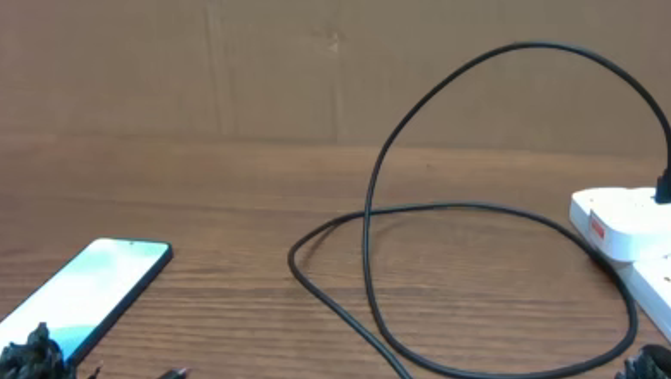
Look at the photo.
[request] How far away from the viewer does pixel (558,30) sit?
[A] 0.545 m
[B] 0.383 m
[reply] [A] 0.545 m
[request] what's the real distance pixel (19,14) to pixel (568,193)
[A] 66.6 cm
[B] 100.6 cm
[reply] [A] 66.6 cm
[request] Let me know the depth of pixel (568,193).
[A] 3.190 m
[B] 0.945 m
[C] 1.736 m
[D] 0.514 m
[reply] [D] 0.514 m
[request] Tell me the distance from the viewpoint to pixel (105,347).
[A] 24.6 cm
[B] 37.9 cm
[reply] [B] 37.9 cm
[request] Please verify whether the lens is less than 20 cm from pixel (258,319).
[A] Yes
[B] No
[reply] [B] No
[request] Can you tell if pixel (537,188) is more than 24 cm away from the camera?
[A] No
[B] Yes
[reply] [B] Yes
